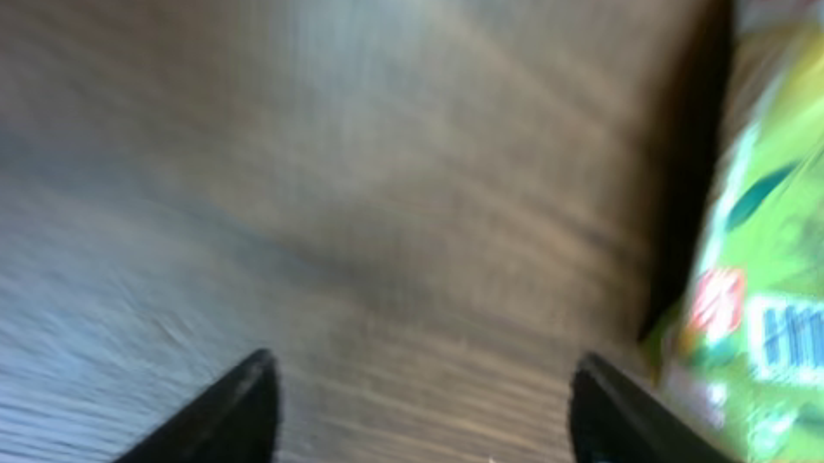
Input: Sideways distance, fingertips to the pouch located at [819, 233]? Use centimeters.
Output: right: 10.2 cm
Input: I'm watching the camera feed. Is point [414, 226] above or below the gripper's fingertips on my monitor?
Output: above
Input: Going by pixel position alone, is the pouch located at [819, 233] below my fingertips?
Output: no
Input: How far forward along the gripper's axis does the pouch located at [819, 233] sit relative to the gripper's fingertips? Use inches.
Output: approximately 2.1 in
